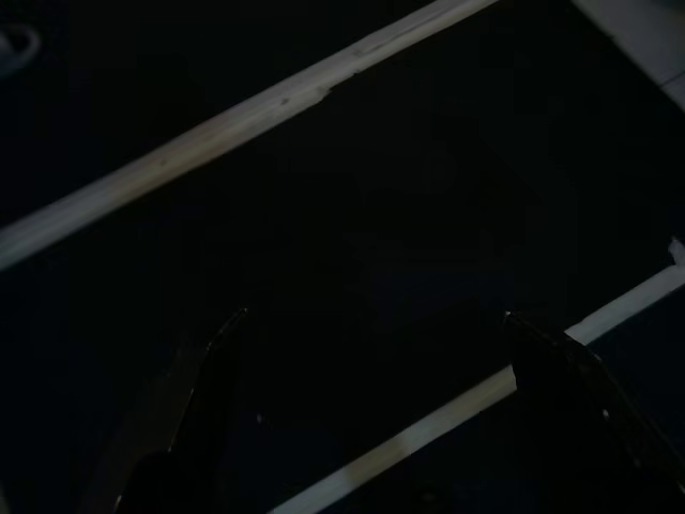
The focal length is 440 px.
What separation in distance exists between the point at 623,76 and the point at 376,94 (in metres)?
0.272

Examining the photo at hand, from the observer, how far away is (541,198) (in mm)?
439

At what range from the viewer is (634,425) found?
0.068 m

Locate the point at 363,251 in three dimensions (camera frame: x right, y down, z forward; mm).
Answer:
(17, -4, 431)

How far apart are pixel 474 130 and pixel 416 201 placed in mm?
104

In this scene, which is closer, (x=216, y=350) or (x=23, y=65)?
(x=216, y=350)

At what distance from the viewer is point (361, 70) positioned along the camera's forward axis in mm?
484

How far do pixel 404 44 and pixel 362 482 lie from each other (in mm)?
454

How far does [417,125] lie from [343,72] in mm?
105

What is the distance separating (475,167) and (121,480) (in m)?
0.441

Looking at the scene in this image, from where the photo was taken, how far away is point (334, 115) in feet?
1.549

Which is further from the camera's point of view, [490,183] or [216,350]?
[490,183]

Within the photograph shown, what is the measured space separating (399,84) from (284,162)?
0.155m

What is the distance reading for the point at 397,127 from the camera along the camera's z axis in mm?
466

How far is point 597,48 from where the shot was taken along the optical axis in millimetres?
486

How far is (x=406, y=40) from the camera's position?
49.3cm

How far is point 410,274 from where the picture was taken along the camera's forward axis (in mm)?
423

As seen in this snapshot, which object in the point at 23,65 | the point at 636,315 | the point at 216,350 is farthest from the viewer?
the point at 23,65

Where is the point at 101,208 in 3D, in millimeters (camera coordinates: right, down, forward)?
(-259, -50, 457)

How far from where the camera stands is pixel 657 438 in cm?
6.6

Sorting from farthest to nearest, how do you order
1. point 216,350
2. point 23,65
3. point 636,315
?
point 23,65 → point 636,315 → point 216,350

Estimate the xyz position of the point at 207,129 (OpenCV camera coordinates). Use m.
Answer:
(-0.152, -0.138, 0.475)
